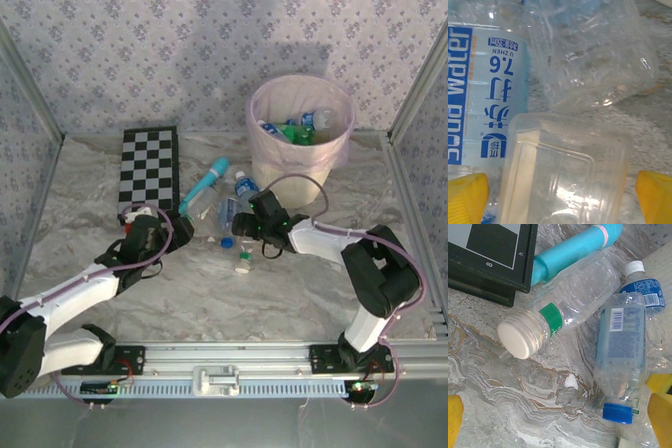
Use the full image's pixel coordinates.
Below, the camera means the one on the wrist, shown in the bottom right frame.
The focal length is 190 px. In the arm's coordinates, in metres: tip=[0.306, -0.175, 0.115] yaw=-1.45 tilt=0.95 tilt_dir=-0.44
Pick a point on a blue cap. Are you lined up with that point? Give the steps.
Blue cap: pixel (617, 413)
Where the gripper would land if it went straight down: (490, 400)
Gap right in the image ≈ 0.127 m
Gap up in the image ≈ -0.014 m
Image right, in the arm's axes = (cos(yaw), sin(yaw)) = (cos(-1.45), sin(-1.45)) = (0.121, -0.993)
Image up, in the arm's axes = (-sin(yaw), cos(yaw)) = (0.993, 0.121)
Move = gap right × image right + gap up × image up = 0.127 × (0.121, -0.993) + (-0.014) × (0.993, 0.121) = (0.001, -0.128) m
Target = tip + move = (0.306, -0.175) + (0.001, -0.128) = (0.307, -0.303) m
Length of the move = √(0.001² + (-0.128)²) = 0.128 m
Lined up (within 0.02 m)? 0.128 ≥ 0.02, so no
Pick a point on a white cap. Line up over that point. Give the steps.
White cap: pixel (518, 338)
Where the gripper would land if it went straight down: (490, 400)
Gap right in the image ≈ 0.004 m
Gap up in the image ≈ 0.049 m
Image right, in the arm's axes = (cos(yaw), sin(yaw)) = (cos(-1.45), sin(-1.45)) = (0.121, -0.993)
Image up, in the arm's axes = (-sin(yaw), cos(yaw)) = (0.993, 0.121)
Move = gap right × image right + gap up × image up = 0.004 × (0.121, -0.993) + 0.049 × (0.993, 0.121) = (0.049, 0.002) m
Target = tip + move = (0.306, -0.175) + (0.049, 0.002) = (0.355, -0.173) m
Length of the move = √(0.049² + 0.002²) = 0.049 m
Lined up before the move (within 0.02 m)? 0.049 ≥ 0.02, so no
